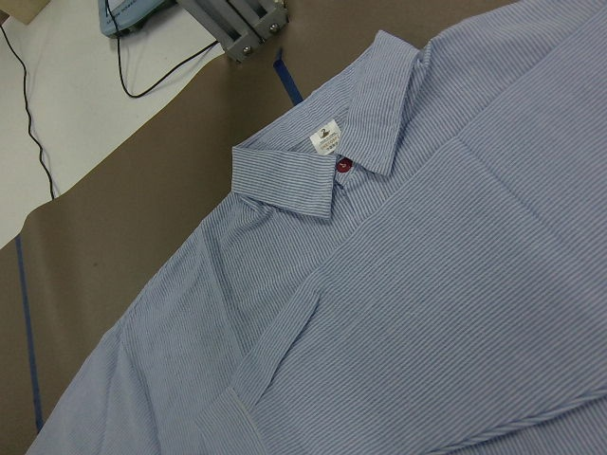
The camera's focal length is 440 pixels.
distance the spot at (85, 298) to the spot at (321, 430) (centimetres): 29.9
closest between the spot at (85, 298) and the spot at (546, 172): spot at (546, 172)
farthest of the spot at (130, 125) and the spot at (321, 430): spot at (130, 125)
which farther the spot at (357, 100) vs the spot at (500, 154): spot at (357, 100)
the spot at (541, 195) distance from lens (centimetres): 27.5
